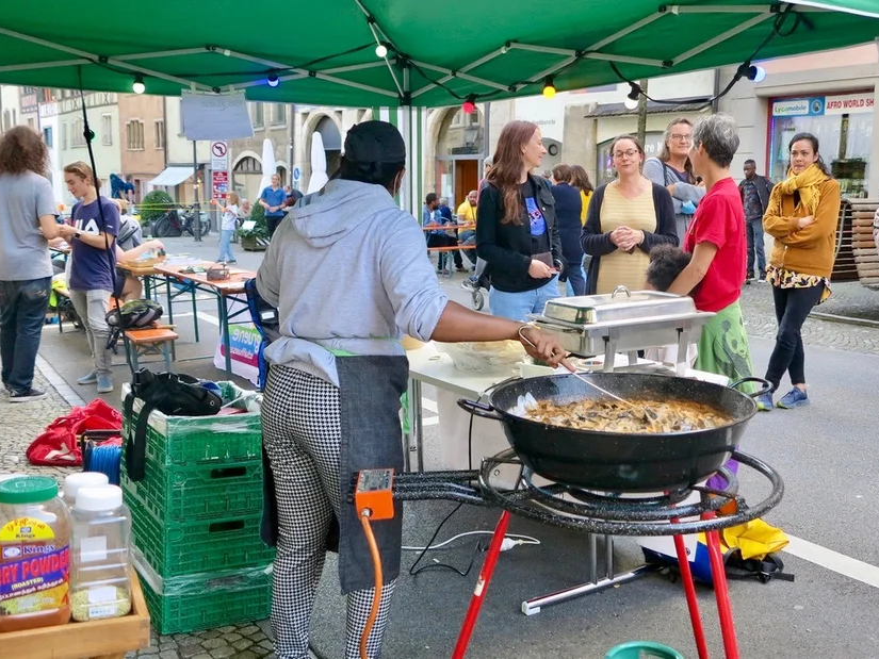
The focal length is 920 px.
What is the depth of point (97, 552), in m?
2.15
